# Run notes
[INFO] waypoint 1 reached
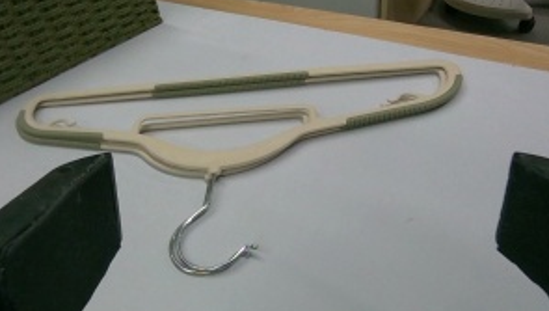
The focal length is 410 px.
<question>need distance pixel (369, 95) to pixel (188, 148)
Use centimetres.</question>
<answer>around 16 centimetres</answer>
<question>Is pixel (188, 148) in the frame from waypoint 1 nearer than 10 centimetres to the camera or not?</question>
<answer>no</answer>
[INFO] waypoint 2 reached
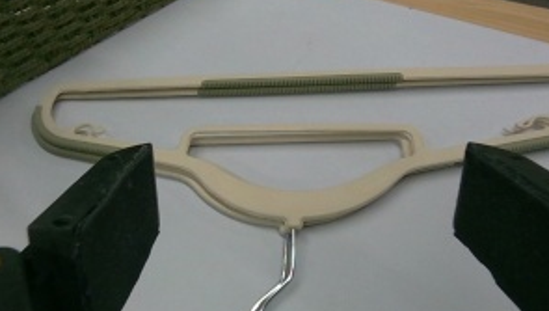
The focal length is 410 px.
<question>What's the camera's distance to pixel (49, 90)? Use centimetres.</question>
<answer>around 33 centimetres</answer>
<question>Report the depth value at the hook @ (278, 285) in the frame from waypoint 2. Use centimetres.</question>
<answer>around 21 centimetres</answer>
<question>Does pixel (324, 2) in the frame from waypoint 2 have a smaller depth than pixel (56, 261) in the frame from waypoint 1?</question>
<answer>no</answer>
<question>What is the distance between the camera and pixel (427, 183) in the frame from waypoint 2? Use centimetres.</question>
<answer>around 24 centimetres</answer>
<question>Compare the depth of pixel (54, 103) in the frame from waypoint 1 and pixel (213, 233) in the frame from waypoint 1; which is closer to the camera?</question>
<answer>pixel (213, 233) in the frame from waypoint 1</answer>
